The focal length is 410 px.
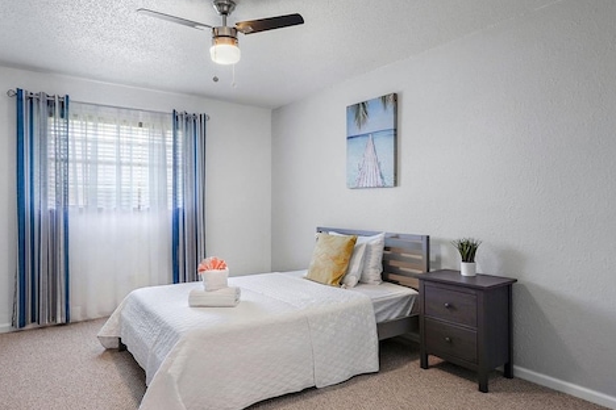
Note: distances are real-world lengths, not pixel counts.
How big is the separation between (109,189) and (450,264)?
3.63 metres

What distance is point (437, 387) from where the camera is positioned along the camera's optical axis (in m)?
2.85

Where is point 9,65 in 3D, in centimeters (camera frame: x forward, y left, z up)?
(397, 289, 136)

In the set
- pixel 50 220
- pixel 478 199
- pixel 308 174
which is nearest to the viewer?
pixel 478 199

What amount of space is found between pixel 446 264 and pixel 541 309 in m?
0.78

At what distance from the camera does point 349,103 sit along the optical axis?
14.5ft

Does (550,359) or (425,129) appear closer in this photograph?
(550,359)

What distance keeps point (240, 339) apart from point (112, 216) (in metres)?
2.83

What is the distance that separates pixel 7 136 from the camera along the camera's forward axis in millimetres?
4068

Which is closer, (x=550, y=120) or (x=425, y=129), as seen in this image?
(x=550, y=120)

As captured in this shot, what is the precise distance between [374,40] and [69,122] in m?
3.23

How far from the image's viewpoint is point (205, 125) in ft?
17.1

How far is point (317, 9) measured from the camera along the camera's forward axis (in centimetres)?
289

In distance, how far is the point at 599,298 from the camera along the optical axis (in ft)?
8.54

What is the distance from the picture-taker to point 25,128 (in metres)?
4.08

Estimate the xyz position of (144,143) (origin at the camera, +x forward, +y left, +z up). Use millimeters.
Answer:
(4793, 1907, 711)

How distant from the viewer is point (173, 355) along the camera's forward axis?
233 cm

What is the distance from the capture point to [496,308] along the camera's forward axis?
2860 mm

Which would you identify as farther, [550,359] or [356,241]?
[356,241]

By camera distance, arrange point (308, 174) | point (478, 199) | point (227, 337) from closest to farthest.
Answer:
point (227, 337)
point (478, 199)
point (308, 174)

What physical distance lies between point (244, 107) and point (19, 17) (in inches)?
114

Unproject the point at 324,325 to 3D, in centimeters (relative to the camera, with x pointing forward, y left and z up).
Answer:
(288, -11, -84)

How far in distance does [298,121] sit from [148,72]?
186 centimetres
